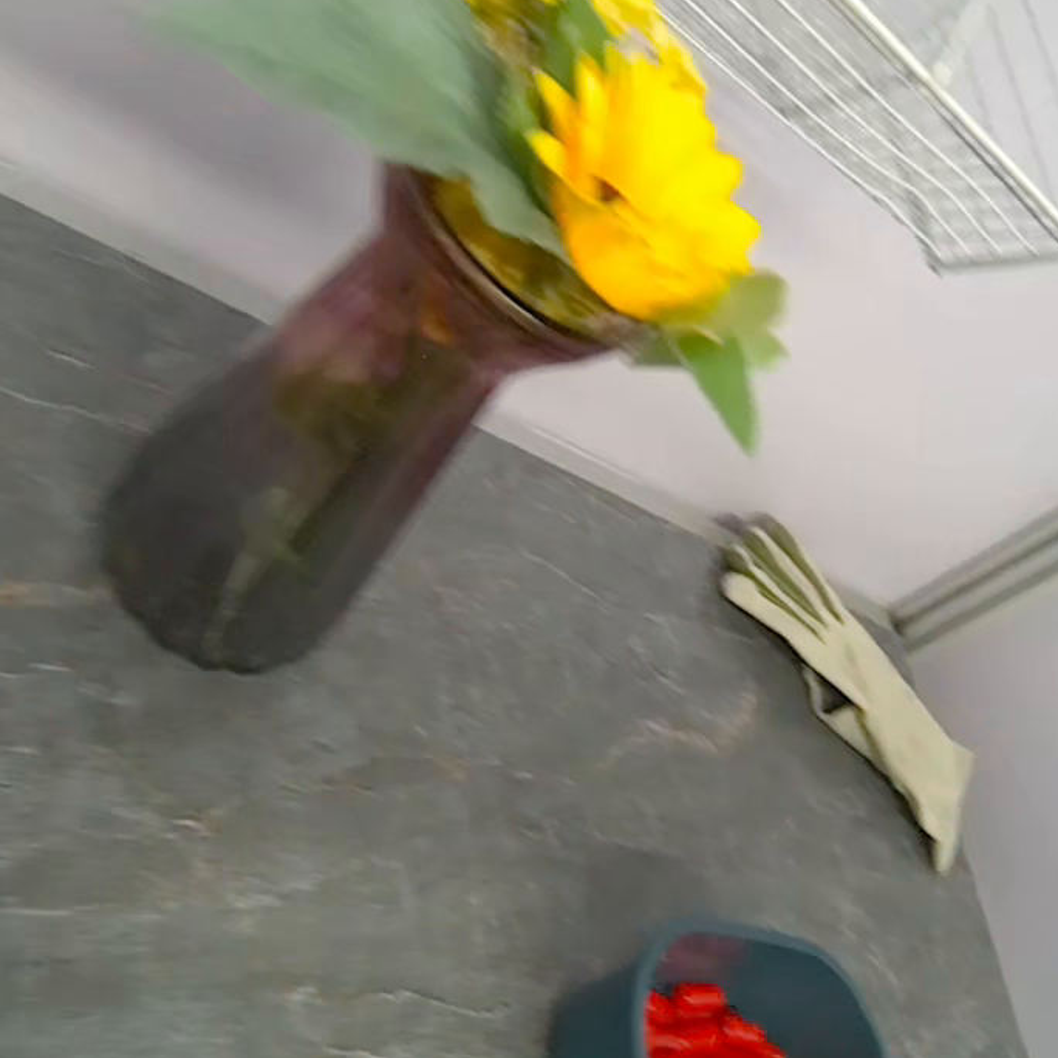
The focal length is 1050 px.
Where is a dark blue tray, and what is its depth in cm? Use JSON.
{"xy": [783, 979], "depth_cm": 48.7}
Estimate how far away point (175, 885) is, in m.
0.37
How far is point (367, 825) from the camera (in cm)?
43.0
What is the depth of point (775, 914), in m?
0.58
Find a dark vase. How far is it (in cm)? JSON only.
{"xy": [266, 497], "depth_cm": 36.6}
